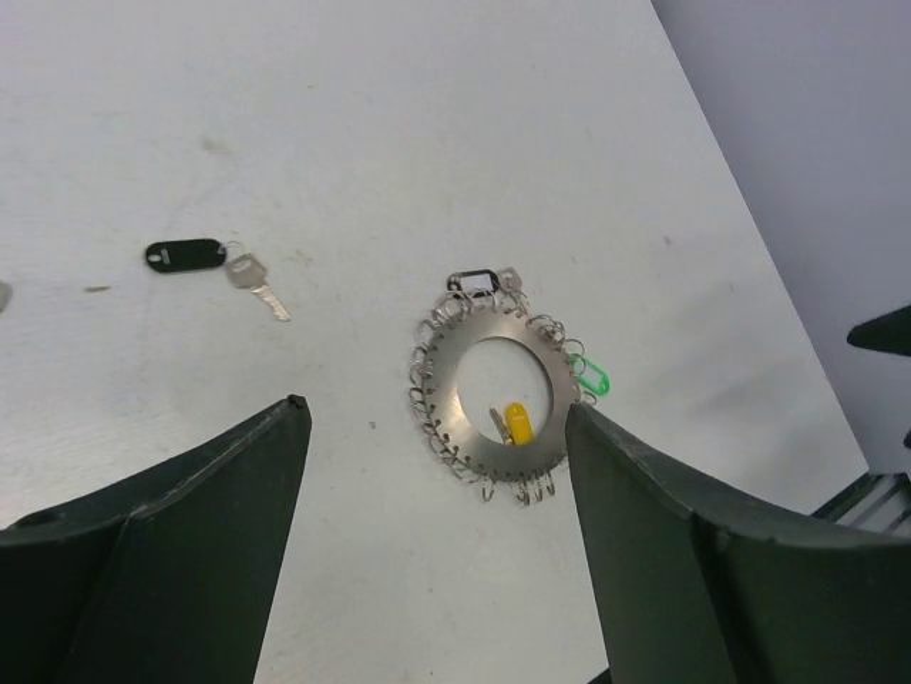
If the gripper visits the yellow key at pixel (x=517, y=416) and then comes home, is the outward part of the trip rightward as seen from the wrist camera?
yes
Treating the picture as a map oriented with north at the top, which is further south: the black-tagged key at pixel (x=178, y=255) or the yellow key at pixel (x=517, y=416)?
the yellow key
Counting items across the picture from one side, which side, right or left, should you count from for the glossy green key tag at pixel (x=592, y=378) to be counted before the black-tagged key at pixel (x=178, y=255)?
right
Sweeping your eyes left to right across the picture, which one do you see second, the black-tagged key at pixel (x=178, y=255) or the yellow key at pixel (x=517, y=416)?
the yellow key
